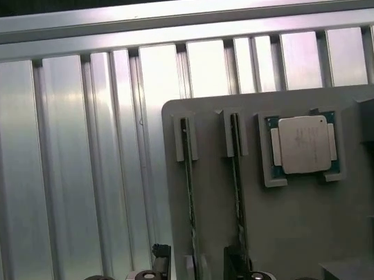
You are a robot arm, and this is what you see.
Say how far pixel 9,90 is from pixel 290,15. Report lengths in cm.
24.4 cm
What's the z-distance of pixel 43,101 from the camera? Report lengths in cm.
22.6 cm
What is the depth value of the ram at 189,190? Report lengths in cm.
20.3 cm
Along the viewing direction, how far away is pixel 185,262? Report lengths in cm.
20.6 cm
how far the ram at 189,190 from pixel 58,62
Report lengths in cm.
15.0 cm
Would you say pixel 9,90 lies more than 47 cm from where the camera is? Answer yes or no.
no
